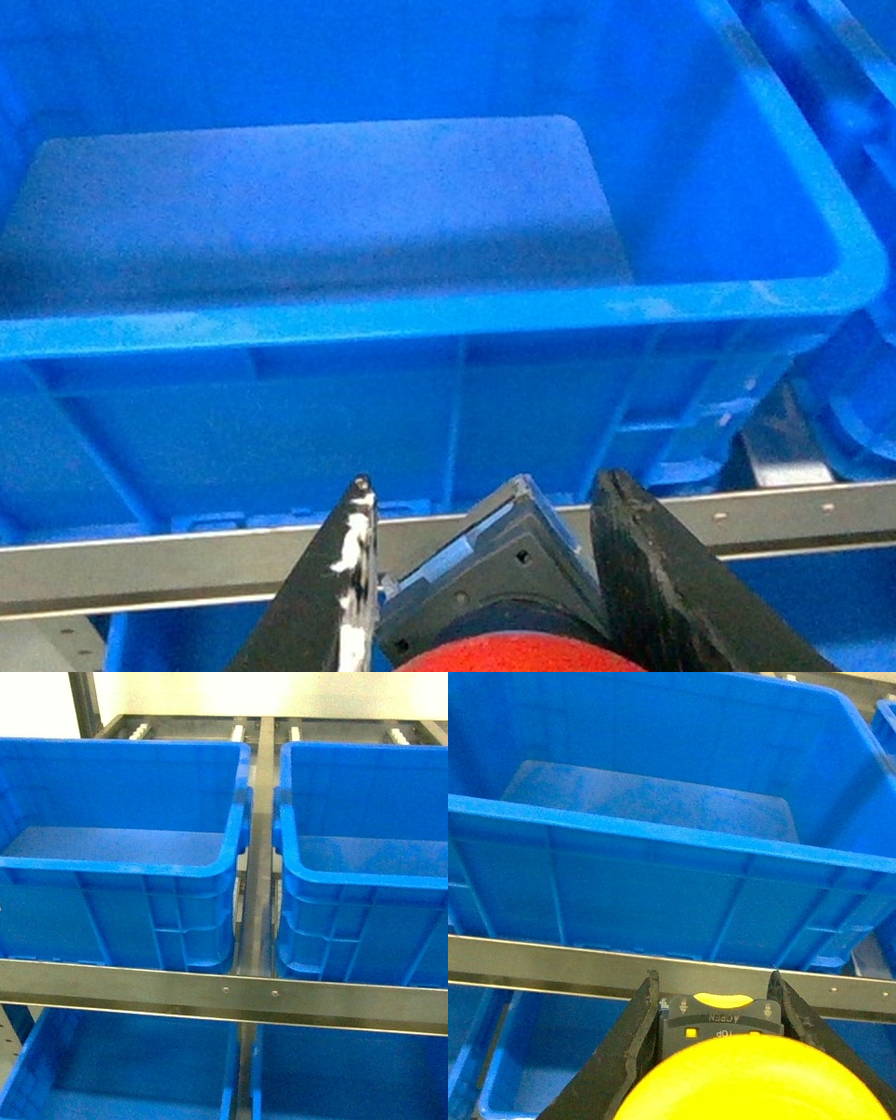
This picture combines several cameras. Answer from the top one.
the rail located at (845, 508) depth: 15.0 in
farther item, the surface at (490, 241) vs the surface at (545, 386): the surface at (490, 241)
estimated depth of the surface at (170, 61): 18.8 in
